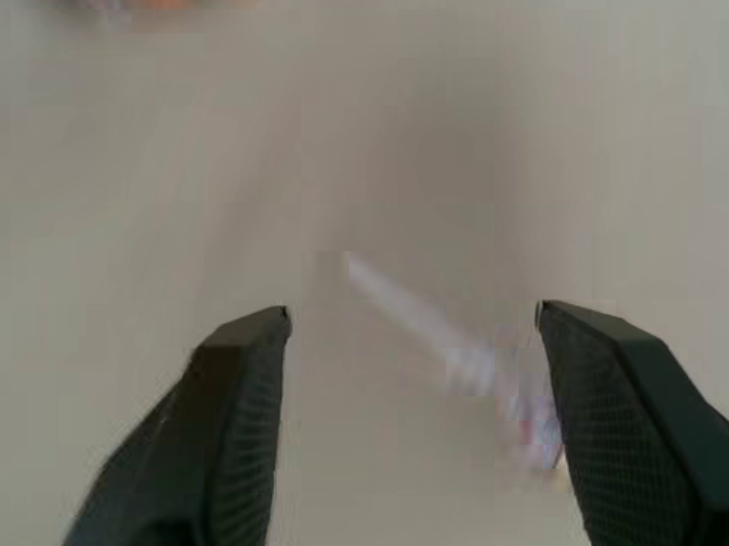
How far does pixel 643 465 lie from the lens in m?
0.064

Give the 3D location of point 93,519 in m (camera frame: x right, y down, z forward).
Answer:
(-0.028, 0.025, 0.062)

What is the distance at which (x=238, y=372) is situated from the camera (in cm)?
7.2

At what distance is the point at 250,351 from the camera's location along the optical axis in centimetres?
7.6

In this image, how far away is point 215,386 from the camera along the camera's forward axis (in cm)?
7.0

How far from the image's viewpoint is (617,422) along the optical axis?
0.231 feet

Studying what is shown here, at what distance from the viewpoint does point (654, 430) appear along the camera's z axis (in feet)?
0.205

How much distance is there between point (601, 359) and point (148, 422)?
0.181ft

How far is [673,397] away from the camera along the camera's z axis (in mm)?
65

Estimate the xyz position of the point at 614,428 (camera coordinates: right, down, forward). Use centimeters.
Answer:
(3.0, 1.9, 7.1)

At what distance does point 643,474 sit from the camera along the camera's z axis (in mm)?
64

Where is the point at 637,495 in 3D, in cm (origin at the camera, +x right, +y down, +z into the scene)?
(3.1, 2.5, 6.6)

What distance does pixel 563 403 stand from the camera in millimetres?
91
